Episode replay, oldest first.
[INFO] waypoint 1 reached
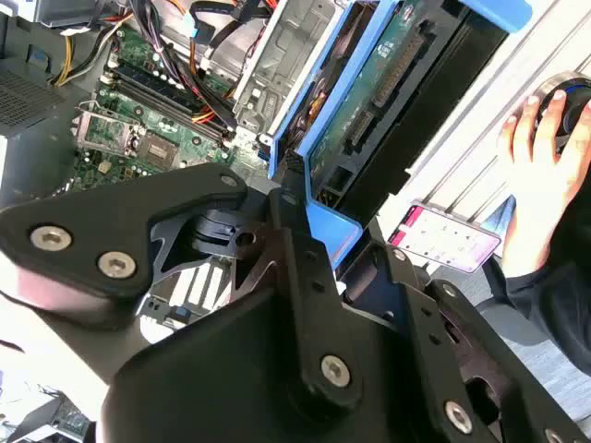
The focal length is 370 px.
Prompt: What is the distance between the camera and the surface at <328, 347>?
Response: 67 mm

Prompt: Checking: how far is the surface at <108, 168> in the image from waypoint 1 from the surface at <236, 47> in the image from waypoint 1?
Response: 226 mm

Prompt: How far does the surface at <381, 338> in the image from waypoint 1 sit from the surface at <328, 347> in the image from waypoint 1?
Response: 23 mm

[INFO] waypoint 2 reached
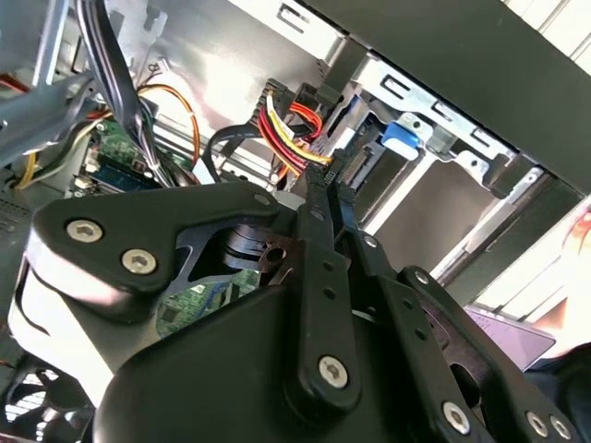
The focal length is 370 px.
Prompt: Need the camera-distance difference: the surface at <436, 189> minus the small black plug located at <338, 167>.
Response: 97 mm

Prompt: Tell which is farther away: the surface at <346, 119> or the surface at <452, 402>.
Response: the surface at <346, 119>

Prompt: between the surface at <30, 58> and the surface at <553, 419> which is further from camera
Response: the surface at <30, 58>

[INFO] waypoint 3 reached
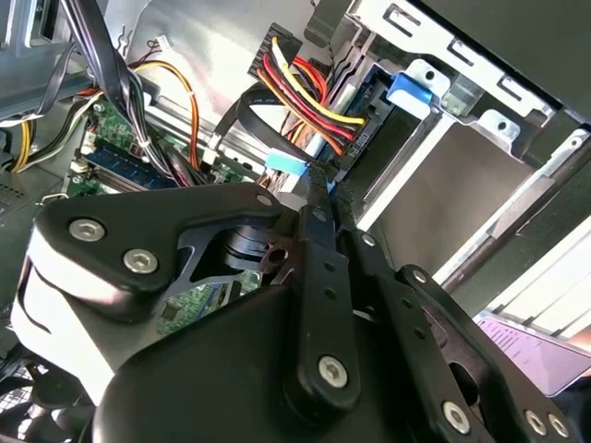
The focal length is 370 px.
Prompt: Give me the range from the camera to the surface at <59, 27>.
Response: 268 mm

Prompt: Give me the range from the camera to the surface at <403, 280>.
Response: 114 mm

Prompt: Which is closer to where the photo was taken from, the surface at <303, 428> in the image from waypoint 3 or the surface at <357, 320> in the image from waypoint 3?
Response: the surface at <303, 428> in the image from waypoint 3

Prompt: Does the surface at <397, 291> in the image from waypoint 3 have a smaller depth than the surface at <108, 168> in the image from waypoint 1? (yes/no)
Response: yes

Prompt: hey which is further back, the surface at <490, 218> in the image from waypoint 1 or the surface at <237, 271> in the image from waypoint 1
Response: the surface at <490, 218> in the image from waypoint 1

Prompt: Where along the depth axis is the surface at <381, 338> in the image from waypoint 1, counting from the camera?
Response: 85 mm

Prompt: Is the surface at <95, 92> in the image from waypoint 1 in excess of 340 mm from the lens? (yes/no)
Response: yes

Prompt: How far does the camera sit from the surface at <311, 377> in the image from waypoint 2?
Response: 61 mm

